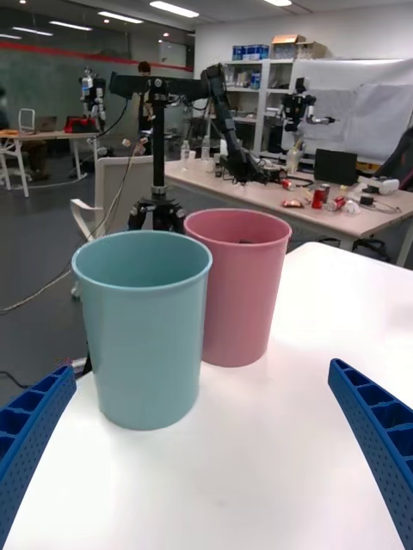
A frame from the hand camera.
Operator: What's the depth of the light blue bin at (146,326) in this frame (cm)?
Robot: Approximately 36.0 centimetres.
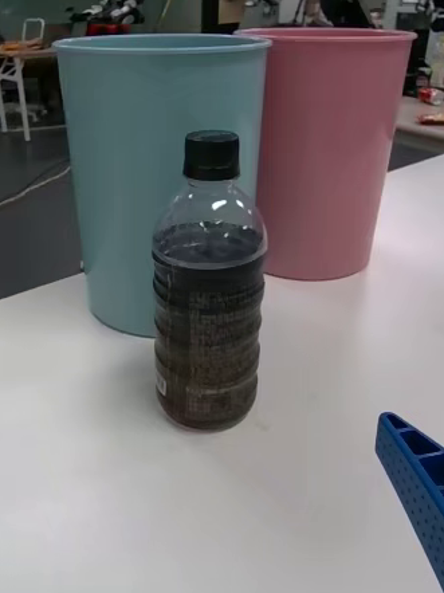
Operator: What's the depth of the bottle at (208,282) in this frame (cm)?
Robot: Approximately 29.0 centimetres.
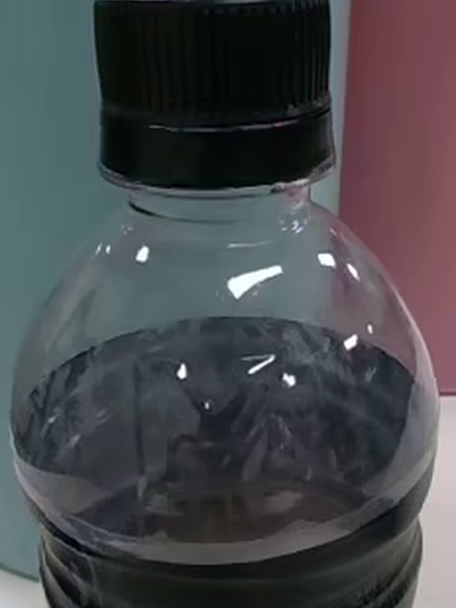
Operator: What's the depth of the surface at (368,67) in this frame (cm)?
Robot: Approximately 29.1 centimetres.
